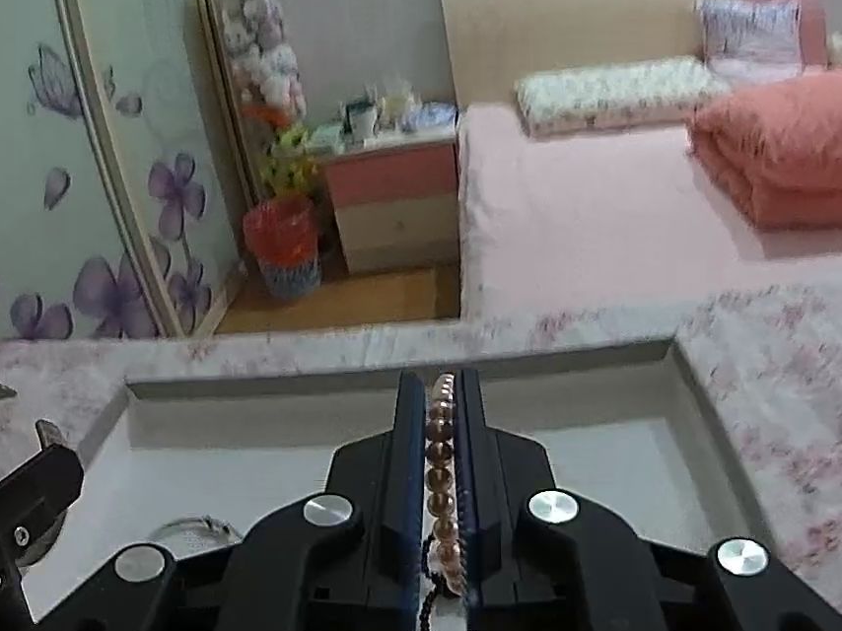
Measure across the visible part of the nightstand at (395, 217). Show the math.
Actual size ≈ 46.9 cm
Edges: (385, 133), (401, 267)
Size in pixels = √((401 - 385)² + (267 - 133)²) = 135 px
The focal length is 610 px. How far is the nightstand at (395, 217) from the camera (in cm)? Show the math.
Depth = focal length · actual size / size in pixels = 610 · 46.9 / 135 = 211.9 cm
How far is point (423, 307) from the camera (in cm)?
188.8
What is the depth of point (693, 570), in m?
0.07
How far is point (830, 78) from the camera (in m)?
1.12
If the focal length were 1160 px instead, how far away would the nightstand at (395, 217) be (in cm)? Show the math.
Depth = focal length · actual size / size in pixels = 1160 · 46.9 / 135 = 403.0 cm
